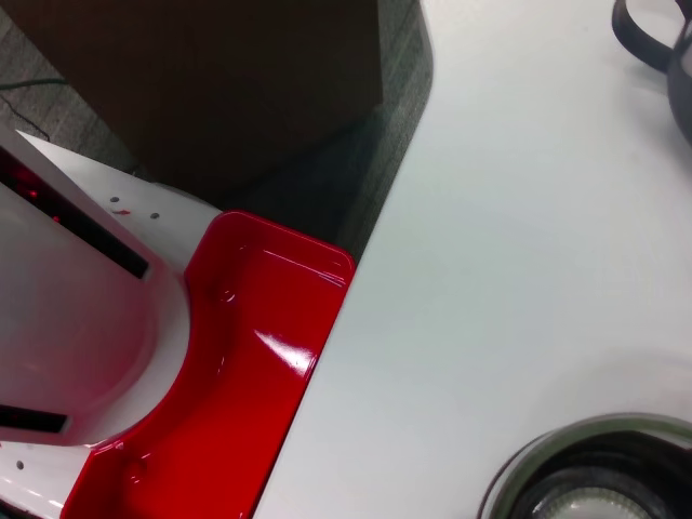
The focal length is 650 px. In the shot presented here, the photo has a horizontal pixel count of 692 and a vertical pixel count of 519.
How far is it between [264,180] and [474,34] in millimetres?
800

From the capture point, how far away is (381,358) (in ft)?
0.693

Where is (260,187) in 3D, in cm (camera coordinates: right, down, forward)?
(-14.6, -11.8, 102.1)

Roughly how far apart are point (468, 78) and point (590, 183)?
0.058 meters

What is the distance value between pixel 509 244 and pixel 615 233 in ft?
0.112

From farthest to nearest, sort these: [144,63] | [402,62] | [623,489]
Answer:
[402,62] → [144,63] → [623,489]

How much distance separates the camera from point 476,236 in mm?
220

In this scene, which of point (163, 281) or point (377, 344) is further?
point (163, 281)

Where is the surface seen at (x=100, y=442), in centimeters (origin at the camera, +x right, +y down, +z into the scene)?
(-23.6, 16.7, 61.5)

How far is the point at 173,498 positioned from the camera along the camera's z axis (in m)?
0.686

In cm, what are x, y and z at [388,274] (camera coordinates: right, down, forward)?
(1.2, 0.4, 22.0)

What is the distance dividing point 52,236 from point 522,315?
375mm

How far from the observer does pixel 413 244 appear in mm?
222

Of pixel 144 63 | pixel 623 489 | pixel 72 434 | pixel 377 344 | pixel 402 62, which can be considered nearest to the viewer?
pixel 623 489

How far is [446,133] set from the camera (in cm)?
23.3

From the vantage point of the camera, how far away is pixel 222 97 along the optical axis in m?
0.797

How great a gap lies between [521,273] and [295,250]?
0.517 m

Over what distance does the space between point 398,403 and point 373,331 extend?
0.96 inches

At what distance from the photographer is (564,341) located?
207mm

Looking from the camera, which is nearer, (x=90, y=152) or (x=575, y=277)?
(x=575, y=277)

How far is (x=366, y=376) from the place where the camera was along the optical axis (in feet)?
0.689

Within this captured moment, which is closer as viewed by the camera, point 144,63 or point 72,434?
point 72,434

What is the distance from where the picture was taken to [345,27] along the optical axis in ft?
2.632
